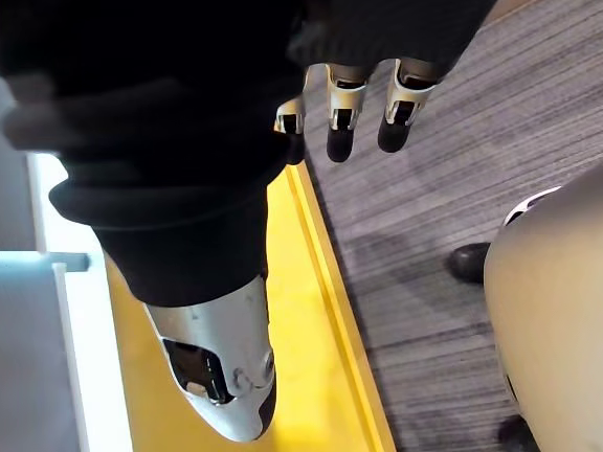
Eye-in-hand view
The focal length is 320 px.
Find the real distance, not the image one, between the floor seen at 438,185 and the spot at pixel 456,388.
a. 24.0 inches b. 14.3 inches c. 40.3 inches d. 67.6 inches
b
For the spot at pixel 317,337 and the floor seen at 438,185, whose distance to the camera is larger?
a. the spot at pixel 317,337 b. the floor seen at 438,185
b
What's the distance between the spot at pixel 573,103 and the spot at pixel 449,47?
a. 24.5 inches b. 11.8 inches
a
